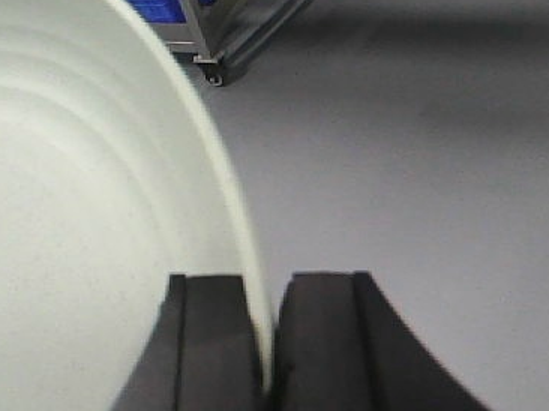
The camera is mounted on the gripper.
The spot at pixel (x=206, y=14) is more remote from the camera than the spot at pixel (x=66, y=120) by 2014 mm.
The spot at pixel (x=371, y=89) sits 2011 mm from the camera.
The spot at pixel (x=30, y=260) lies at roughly 192 mm from the camera.
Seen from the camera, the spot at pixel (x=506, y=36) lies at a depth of 2005 mm.
